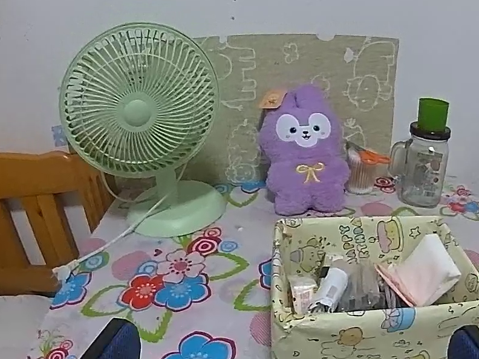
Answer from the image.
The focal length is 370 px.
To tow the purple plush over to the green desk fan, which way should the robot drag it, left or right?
Left
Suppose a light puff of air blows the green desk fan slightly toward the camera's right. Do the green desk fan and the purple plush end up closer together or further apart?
Closer together
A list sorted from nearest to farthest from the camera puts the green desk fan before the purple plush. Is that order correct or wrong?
Correct
